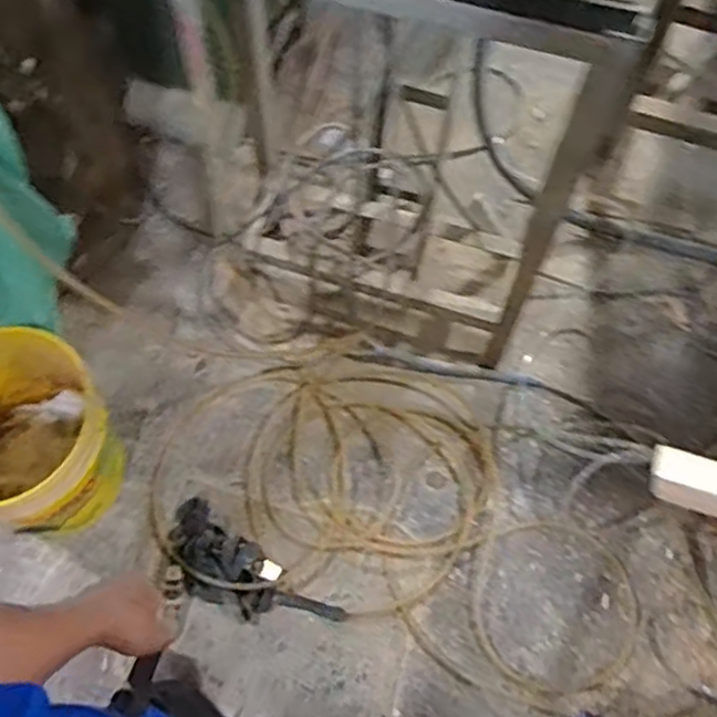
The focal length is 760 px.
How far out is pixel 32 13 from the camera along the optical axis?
1237 millimetres

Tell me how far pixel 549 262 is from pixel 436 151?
0.551 metres

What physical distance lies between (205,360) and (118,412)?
219 mm

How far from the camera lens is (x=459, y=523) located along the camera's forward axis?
1554mm

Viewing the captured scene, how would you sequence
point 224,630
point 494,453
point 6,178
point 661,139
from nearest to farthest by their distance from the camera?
1. point 6,178
2. point 224,630
3. point 494,453
4. point 661,139

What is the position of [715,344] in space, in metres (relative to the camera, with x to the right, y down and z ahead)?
(0.774, -0.031, 1.748)

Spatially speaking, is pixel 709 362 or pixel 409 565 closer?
pixel 409 565

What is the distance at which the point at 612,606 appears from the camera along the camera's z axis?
1.492 meters

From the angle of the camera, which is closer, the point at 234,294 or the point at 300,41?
the point at 234,294

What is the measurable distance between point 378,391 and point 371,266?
0.922ft

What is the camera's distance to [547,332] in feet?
5.575

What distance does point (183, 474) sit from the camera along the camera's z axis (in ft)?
5.142

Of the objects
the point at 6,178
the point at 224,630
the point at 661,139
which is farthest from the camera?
the point at 661,139

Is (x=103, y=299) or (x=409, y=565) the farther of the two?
(x=103, y=299)

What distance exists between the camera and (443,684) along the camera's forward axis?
4.676ft

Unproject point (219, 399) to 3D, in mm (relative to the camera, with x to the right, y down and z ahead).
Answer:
(-304, 90, 1639)

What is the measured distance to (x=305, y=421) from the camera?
1620mm

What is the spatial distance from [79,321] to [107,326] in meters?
0.066

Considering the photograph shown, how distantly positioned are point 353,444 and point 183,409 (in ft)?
1.229

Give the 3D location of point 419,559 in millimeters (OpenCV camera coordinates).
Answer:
(117, 394, 1521)

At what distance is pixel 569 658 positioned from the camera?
4.818 ft

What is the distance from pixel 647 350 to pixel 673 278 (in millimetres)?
168

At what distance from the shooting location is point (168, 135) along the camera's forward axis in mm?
2050
